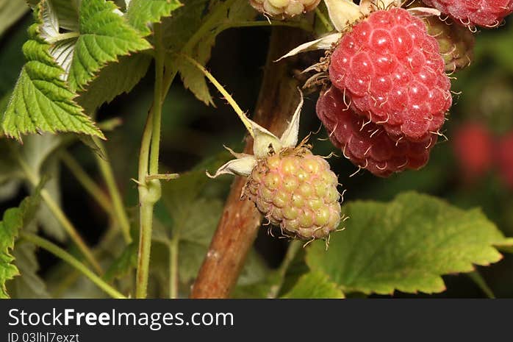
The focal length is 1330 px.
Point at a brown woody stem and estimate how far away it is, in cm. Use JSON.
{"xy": [244, 209], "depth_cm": 21.7}
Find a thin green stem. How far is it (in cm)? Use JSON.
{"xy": [151, 169], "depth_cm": 20.1}
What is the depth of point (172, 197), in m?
0.247
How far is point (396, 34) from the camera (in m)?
0.197
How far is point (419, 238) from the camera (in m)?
0.250
